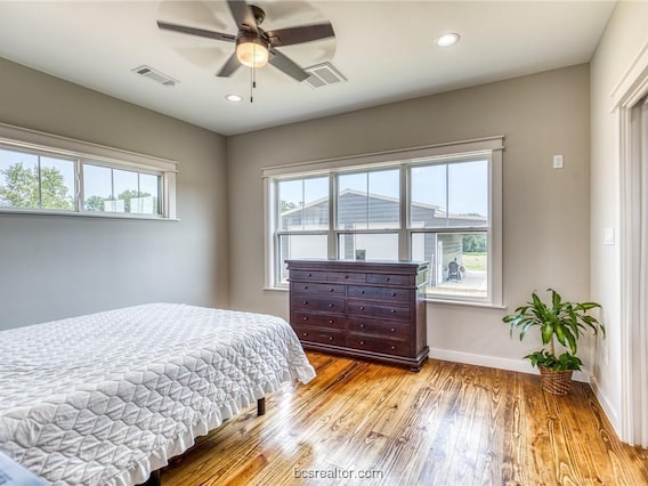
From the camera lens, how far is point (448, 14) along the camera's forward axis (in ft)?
7.09

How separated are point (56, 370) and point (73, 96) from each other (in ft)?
9.04

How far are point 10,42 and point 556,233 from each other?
4.59 metres

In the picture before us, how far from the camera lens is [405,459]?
187 centimetres

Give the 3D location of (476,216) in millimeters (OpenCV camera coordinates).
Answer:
(1524, -267, 3260)

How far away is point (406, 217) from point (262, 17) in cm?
230

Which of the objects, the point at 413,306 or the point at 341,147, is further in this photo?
the point at 341,147

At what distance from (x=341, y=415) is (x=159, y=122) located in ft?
12.0

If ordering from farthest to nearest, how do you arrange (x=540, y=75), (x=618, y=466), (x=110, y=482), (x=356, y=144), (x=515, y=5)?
(x=356, y=144)
(x=540, y=75)
(x=515, y=5)
(x=618, y=466)
(x=110, y=482)

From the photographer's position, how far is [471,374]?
298cm

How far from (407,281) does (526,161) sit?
1.54 meters

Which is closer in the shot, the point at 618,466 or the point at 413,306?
the point at 618,466

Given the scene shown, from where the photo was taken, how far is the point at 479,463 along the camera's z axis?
5.95 feet

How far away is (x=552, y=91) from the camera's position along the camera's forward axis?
9.38 feet

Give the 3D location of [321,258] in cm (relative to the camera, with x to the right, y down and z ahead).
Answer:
(-3, 20, 422)

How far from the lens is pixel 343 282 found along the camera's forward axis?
3465mm

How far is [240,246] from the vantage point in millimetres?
4782

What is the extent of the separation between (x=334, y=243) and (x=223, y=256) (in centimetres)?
172

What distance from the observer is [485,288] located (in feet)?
10.6

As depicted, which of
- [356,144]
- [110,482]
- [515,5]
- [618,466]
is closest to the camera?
[110,482]

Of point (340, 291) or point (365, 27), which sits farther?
point (340, 291)

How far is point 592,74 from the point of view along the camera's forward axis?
104 inches

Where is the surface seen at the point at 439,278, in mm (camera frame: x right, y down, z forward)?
(1238, 383, 3495)
